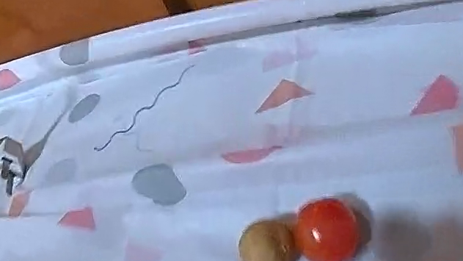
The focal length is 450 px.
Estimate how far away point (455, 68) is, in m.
0.256
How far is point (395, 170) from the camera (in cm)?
21.5
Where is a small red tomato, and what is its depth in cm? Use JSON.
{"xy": [328, 228], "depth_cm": 19.4}
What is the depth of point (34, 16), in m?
0.337
